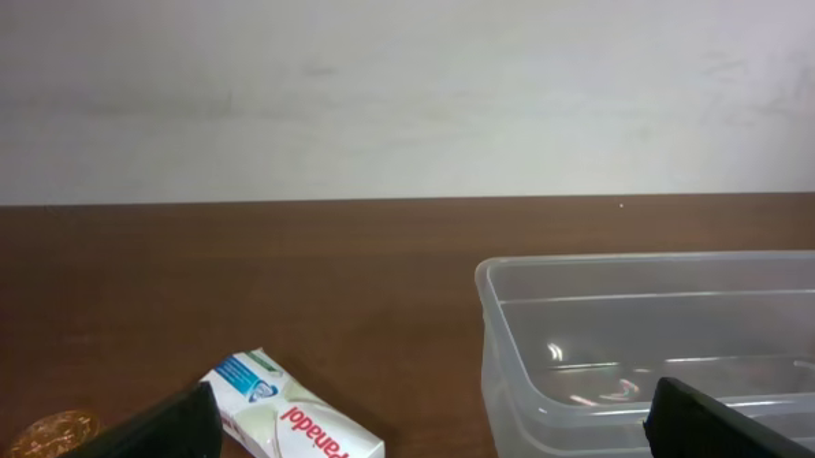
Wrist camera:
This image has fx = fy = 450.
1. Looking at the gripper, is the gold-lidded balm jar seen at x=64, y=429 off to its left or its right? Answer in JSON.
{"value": "left"}
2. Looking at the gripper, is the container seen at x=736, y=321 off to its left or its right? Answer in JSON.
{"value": "right"}
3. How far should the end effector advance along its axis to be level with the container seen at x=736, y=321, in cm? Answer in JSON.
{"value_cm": 21.4}
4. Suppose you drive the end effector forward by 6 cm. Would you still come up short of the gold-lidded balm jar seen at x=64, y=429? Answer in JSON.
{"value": true}
